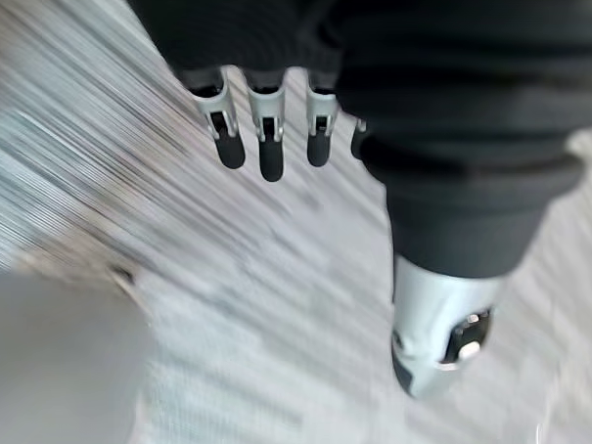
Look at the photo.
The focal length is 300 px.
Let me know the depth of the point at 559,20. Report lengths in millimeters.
58 mm.
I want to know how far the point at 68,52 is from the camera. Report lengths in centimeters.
About 47 cm.
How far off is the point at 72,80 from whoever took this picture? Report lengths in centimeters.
Roughly 47 cm.
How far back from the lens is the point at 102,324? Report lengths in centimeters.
Approximately 45 cm.
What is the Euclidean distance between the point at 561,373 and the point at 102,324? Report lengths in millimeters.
Just about 1442 mm.
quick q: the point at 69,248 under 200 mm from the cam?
no
